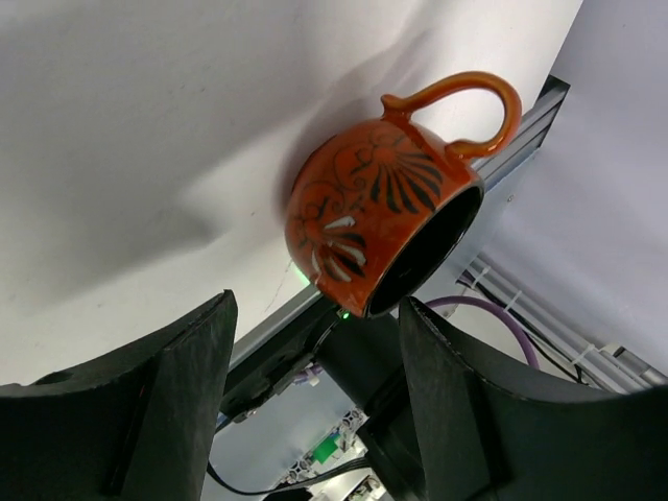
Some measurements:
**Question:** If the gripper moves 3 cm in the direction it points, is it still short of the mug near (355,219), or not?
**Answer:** No.

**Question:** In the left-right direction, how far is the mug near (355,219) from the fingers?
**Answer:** Right: 0.014 m.

